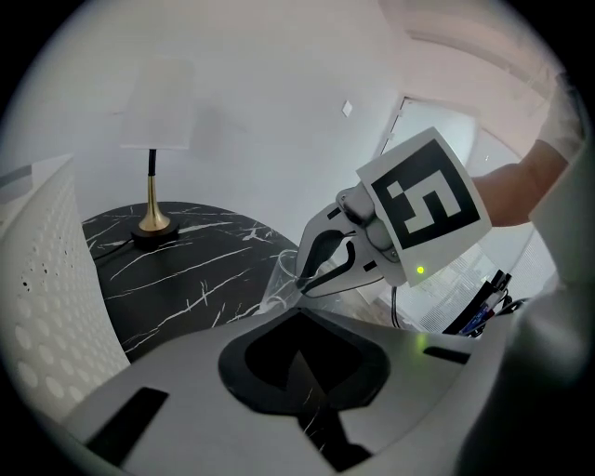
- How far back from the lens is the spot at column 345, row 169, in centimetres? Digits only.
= 105.7
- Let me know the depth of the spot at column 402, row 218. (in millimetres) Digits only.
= 78
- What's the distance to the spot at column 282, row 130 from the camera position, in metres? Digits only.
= 0.563
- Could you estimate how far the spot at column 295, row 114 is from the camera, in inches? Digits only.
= 21.6
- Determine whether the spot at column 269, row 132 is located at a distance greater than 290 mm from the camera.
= Yes
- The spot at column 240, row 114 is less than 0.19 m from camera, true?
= No
